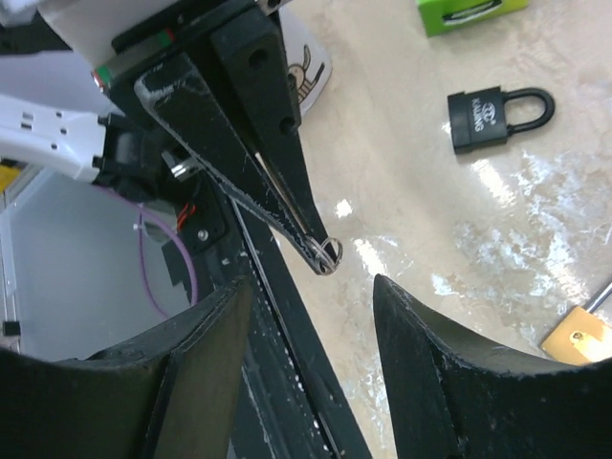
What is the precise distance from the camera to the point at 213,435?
0.09 meters

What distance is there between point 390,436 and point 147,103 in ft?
1.16

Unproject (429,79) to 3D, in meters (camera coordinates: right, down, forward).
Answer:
(0.125, -0.167, 0.401)

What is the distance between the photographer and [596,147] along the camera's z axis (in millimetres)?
317

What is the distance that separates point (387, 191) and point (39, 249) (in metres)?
0.68

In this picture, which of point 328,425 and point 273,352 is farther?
point 273,352

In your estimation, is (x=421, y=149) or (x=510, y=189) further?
(x=421, y=149)

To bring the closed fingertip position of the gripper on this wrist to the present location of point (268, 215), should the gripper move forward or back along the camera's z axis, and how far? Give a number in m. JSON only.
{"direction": "forward", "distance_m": 0.024}

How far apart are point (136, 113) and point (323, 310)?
0.31 m

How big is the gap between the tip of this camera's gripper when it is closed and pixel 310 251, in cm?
3.7

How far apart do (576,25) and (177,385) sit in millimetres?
440

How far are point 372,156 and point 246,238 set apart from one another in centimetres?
18.7

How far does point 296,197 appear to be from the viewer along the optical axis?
0.568ft

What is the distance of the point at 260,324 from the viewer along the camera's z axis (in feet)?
1.45

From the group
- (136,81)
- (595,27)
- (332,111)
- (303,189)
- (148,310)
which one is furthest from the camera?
(148,310)

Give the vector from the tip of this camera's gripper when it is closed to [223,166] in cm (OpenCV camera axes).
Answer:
(-3.5, -4.6, 0.4)

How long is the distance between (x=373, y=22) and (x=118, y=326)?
0.55 metres

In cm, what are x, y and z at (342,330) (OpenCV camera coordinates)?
(3.1, 10.0, 39.7)

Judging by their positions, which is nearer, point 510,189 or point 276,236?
point 510,189

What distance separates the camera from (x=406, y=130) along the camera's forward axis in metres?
0.40

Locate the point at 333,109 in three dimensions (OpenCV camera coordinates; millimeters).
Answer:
(24, -152, 453)

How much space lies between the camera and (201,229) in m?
0.51

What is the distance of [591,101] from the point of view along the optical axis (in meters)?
0.33

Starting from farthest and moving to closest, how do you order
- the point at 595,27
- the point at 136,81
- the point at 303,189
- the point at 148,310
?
the point at 148,310, the point at 595,27, the point at 303,189, the point at 136,81

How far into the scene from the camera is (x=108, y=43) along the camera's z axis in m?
0.12

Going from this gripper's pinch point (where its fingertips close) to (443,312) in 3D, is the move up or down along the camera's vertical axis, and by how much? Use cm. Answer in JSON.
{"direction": "down", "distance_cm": 5.4}

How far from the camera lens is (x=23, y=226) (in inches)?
29.87
